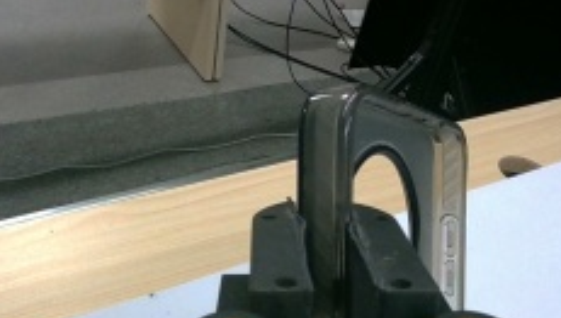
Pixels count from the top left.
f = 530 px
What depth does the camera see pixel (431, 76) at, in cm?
147.4 centimeters from the camera.
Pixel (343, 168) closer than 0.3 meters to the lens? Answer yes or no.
yes
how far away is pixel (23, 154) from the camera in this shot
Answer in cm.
136.5 centimeters, roughly.
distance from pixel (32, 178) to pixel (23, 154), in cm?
Somewhere around 9.8 centimeters.
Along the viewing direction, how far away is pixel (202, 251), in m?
0.339 meters from the camera.
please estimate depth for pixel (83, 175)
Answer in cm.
The camera is 134.1 centimeters from pixel (83, 175).
